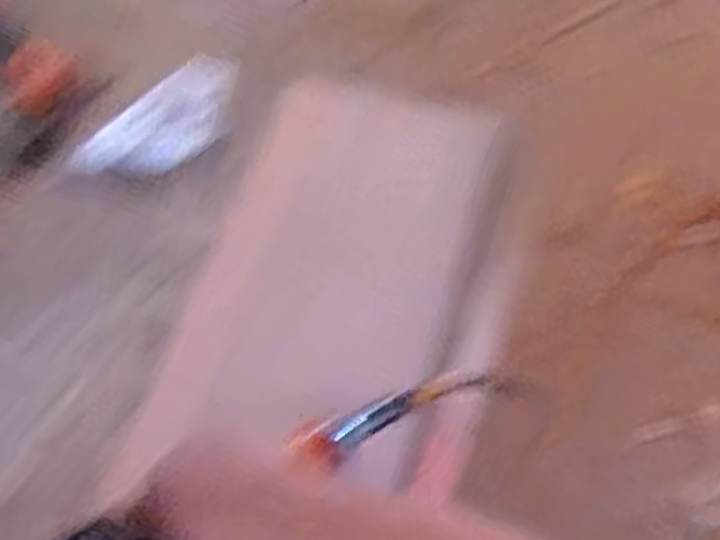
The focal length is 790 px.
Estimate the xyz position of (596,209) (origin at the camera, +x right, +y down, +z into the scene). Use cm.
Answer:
(54.8, -13.8, 174.9)

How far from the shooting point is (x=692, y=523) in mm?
1461

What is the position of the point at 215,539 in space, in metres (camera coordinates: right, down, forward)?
(-0.112, 0.216, 0.649)

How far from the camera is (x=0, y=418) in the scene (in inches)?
29.97

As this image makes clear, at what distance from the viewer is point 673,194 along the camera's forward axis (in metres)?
1.753

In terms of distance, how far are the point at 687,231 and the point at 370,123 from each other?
1.119 meters

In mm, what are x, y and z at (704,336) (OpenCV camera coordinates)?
(730, 140, 1588)

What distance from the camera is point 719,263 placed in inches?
64.99

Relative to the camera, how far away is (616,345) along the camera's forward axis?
1622mm

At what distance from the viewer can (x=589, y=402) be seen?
1.597 m

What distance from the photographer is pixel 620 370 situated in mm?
1599

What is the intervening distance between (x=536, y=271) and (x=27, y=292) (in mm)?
1145

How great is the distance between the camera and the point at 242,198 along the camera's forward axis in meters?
0.827

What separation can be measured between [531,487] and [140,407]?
1.039 metres

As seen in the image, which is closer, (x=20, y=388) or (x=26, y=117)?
(x=20, y=388)

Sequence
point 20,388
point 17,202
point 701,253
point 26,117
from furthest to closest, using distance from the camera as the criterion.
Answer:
point 701,253
point 26,117
point 17,202
point 20,388

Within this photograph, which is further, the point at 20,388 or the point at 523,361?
the point at 523,361

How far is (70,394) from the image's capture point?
0.768 metres

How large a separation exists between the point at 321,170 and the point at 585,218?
106.9 centimetres

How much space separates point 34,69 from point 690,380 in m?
1.296

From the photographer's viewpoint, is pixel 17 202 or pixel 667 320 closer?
pixel 17 202

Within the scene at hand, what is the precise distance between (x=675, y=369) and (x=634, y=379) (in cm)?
8.6

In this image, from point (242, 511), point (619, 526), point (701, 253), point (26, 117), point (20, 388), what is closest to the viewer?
point (242, 511)
